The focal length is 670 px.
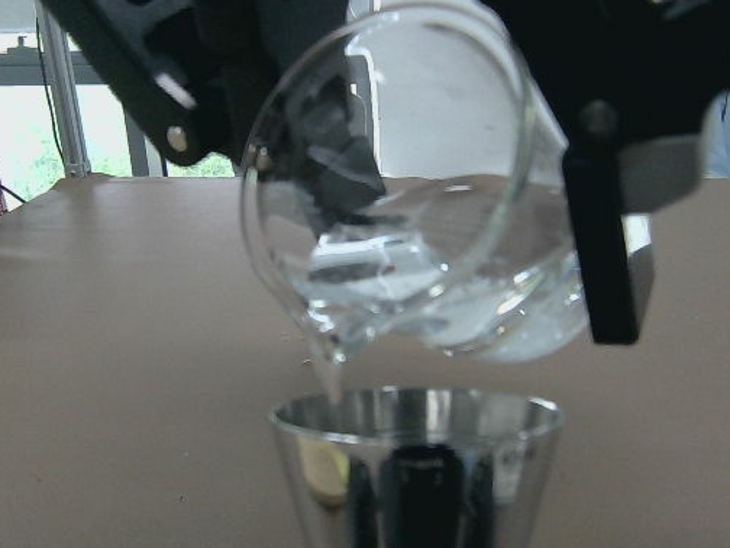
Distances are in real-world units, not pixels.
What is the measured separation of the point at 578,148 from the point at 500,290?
0.03m

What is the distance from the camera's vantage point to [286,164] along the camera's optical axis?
0.406 ft

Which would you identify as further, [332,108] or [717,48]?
[332,108]

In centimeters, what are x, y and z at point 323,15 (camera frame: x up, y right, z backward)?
(4.8, -0.8, -12.7)

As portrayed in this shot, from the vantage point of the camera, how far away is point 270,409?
487mm

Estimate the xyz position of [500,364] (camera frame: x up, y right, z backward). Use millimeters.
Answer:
(-73, 109, -545)

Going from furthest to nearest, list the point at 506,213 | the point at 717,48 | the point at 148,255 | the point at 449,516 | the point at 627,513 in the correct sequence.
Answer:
the point at 148,255, the point at 627,513, the point at 449,516, the point at 506,213, the point at 717,48

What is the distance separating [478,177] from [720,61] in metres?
0.04

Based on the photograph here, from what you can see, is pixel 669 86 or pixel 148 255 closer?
pixel 669 86

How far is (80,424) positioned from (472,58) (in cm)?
44.9

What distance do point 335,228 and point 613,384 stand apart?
0.45 m

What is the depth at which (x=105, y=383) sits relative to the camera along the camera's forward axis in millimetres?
523

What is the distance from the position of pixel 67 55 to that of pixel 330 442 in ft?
3.45

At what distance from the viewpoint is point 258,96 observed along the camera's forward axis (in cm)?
12.4

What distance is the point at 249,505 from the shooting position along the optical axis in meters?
0.39

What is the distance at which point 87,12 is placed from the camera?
122 millimetres

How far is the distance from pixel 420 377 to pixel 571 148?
0.44 meters

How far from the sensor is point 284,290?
4.75 inches

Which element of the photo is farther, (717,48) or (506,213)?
(506,213)

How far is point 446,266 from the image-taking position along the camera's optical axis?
0.11 meters

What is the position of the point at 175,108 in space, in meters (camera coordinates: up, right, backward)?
(0.032, -0.037, -0.130)

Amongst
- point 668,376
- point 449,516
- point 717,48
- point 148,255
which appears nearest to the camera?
point 717,48

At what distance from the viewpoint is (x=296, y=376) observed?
1.742 feet
